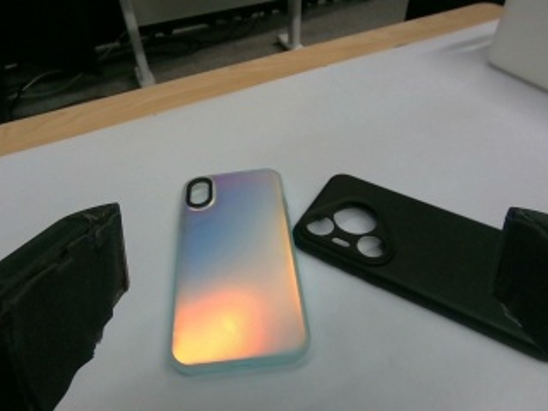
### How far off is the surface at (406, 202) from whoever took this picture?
260 millimetres

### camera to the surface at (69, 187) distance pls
291 millimetres

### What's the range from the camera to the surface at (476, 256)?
228 millimetres

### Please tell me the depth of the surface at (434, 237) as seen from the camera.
239 millimetres

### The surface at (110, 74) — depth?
1749 millimetres

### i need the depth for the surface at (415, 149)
318 millimetres

